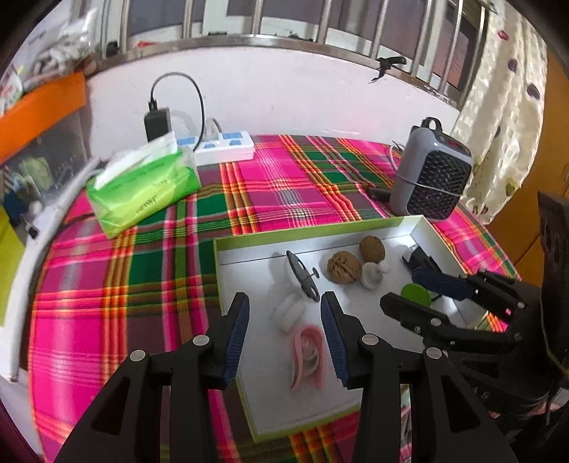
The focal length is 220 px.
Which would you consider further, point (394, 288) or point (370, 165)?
point (370, 165)

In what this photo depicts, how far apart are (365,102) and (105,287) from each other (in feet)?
1.96

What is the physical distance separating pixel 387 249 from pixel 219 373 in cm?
22.2

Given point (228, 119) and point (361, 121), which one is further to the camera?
point (361, 121)

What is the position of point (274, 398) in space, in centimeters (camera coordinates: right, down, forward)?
(-0.7, 10.7, 12.3)

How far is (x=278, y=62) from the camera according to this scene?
13.04 inches

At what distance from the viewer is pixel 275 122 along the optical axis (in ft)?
1.42

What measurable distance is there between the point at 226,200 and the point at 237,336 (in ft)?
0.63

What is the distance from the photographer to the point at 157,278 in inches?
6.85

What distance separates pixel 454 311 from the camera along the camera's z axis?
0.595ft

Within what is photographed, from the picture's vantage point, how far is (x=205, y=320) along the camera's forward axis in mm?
156

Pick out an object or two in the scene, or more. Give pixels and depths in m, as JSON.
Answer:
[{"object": "pink holder", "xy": [309, 356], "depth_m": 0.133}]

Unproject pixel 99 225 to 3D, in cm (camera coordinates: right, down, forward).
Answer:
(-23.4, -2.1, 20.3)

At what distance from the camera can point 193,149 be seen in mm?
286

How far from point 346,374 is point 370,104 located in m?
0.57

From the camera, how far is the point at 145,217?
221 mm

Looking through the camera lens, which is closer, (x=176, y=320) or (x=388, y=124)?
(x=176, y=320)

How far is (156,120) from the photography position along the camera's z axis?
24.6 cm
